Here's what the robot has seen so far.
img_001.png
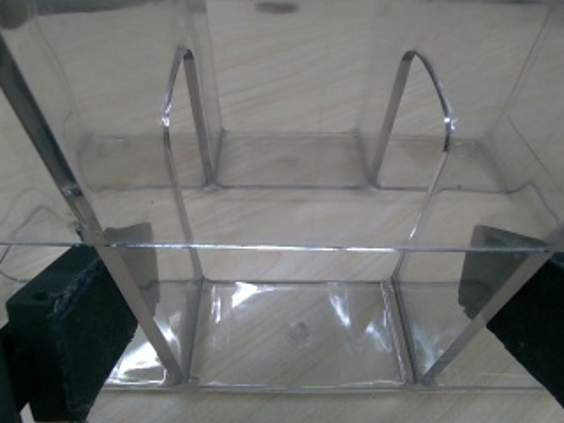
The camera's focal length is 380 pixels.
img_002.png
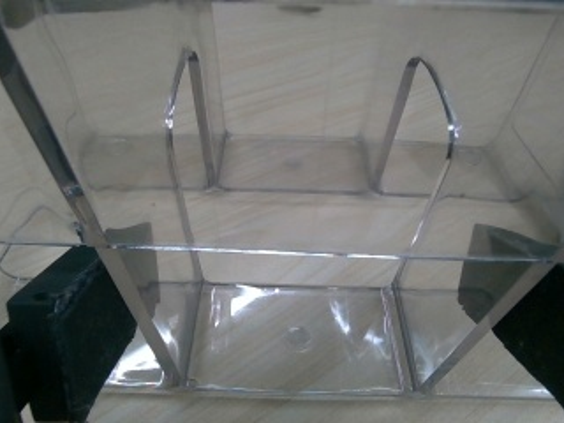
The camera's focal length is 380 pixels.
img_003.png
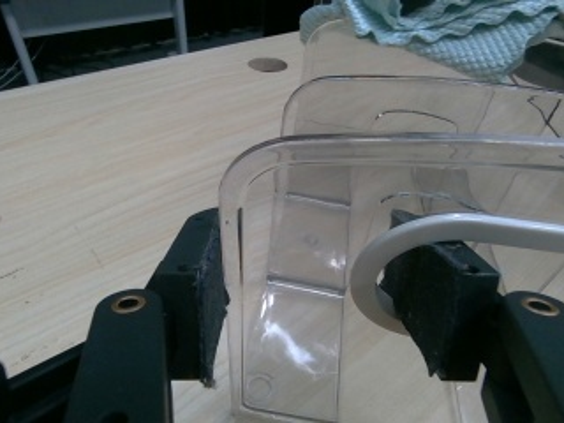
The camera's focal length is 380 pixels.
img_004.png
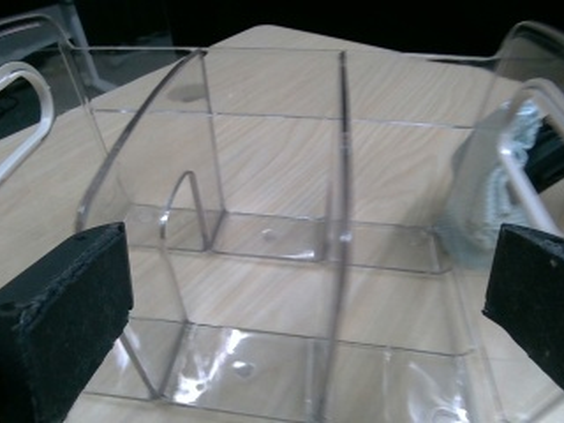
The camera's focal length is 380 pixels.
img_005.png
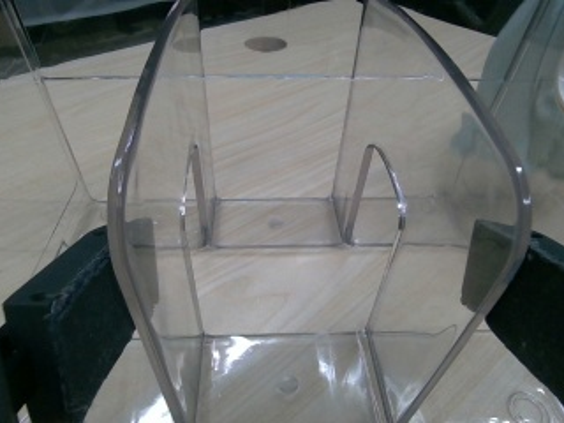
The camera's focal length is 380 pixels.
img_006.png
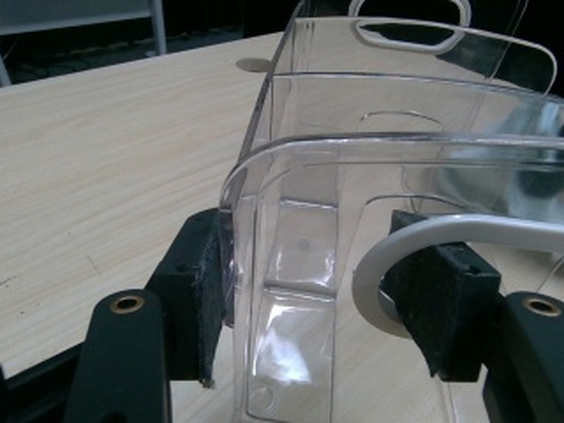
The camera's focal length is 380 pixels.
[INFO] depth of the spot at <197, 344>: 2.9 inches
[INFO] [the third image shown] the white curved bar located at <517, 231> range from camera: 3.2 inches
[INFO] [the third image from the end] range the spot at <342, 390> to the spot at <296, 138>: 9.5 inches
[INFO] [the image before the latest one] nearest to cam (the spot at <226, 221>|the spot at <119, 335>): the spot at <119, 335>
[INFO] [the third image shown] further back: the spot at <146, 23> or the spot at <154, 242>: the spot at <146, 23>
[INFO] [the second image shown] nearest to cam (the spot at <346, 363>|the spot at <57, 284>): the spot at <57, 284>
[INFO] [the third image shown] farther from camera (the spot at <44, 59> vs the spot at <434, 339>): the spot at <44, 59>
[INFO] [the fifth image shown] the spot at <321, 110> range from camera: 13.4 inches
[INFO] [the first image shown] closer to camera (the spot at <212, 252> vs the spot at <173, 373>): the spot at <173, 373>
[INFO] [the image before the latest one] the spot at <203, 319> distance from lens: 7.5 inches
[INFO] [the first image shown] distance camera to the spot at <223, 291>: 6.1 inches
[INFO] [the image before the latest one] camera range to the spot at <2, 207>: 9.6 inches
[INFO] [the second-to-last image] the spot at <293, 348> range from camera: 7.1 inches
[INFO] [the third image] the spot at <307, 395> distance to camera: 7.0 inches
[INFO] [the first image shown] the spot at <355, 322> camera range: 5.7 inches
